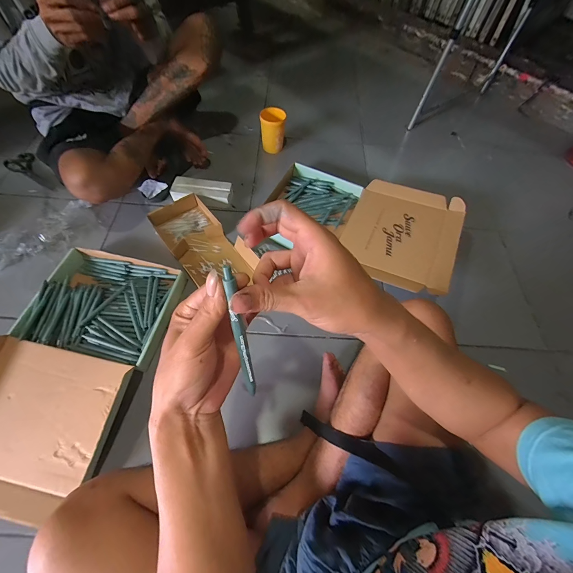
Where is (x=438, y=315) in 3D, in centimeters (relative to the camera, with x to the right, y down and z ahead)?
(26.2, 5.0, 49.4)

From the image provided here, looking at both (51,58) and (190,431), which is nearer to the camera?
(190,431)

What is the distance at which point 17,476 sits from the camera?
0.55 metres

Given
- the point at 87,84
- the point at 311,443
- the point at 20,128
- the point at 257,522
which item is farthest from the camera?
the point at 20,128

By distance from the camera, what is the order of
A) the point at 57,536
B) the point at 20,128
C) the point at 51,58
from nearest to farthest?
the point at 57,536 → the point at 51,58 → the point at 20,128

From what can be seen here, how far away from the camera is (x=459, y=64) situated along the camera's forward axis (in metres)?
1.31

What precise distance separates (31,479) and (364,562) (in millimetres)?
613

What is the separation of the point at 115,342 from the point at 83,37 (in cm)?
63.3

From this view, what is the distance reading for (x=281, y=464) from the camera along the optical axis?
0.51 m

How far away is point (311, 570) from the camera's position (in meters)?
0.37

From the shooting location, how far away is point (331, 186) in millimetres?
961

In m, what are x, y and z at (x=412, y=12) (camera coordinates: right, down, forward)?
(0.640, -1.397, 1.457)

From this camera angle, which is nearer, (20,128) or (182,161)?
(182,161)

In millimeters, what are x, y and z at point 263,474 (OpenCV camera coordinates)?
(-39, 320, 489)

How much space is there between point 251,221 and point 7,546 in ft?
2.39

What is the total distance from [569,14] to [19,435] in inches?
108.71

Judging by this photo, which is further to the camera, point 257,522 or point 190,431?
point 257,522

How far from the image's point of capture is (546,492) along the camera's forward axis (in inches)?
10.25

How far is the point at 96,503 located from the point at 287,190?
874mm

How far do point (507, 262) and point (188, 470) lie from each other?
1.03 m

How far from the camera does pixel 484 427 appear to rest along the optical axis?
315mm

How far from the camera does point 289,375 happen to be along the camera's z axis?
0.64 metres

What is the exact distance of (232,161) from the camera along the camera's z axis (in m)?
1.08
